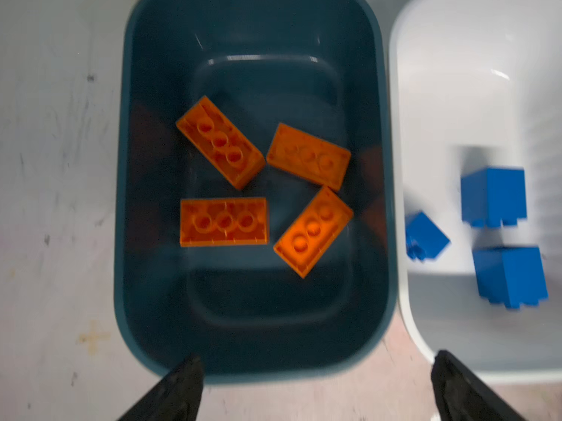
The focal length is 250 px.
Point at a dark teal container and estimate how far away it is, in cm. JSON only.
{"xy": [269, 43], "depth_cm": 21.1}
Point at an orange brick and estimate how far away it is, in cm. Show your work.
Pixel: (204, 125)
Opposite edges: (189, 109), (253, 176)
Size in pixels = sqrt((253 - 189)^2 + (176 - 109)^2) = 93 px
Physical size ≈ 6.9 cm
Distance = focal length * physical size / size in pixels = 250 * 6.9 / 93 = 18.5 cm
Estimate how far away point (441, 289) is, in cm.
21.6
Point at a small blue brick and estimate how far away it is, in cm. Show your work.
Pixel: (493, 189)
Opposite edges: (492, 167), (494, 227)
Size in pixels = sqrt((494 - 492)^2 + (227 - 167)^2) = 60 px
Physical size ≈ 4.4 cm
Distance = focal length * physical size / size in pixels = 250 * 4.4 / 60 = 18.3 cm
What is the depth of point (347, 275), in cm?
21.0
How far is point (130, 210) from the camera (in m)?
0.15
